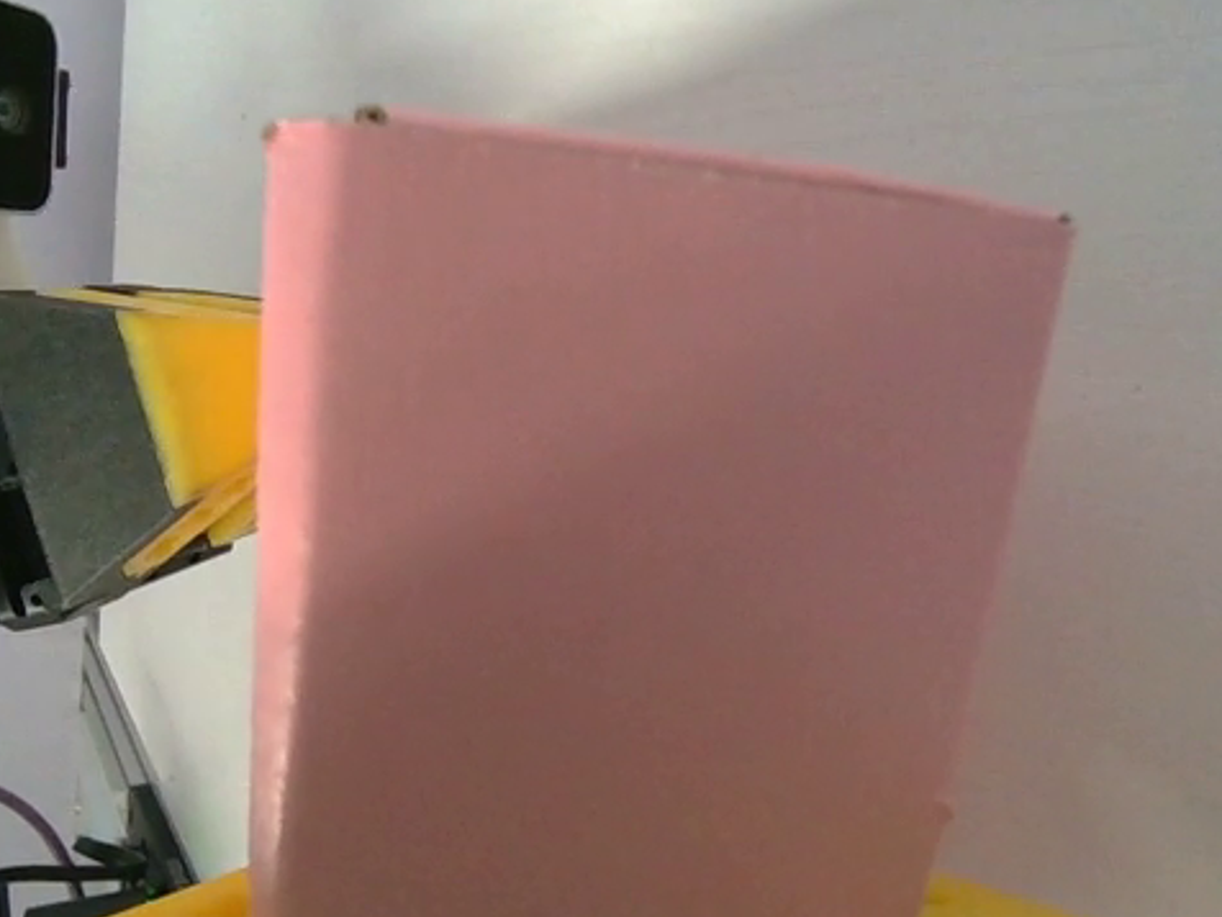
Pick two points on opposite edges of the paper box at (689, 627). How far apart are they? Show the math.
Physical span ~ 4.2 cm
Edge pixels: (258, 618), (981, 634)
Span in pixels = sqrt((981 - 258)**2 + (634 - 618)**2) = 723 px
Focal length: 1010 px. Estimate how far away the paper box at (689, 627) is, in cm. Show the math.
Depth = focal length * physical span / span in pixels = 1010 * 4.2 / 723 = 5.9 cm
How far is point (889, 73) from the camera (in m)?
0.13
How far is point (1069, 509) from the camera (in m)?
0.11
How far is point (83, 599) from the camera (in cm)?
18.6
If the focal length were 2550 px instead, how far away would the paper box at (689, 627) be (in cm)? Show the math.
Depth = focal length * physical span / span in pixels = 2550 * 4.2 / 723 = 14.8 cm
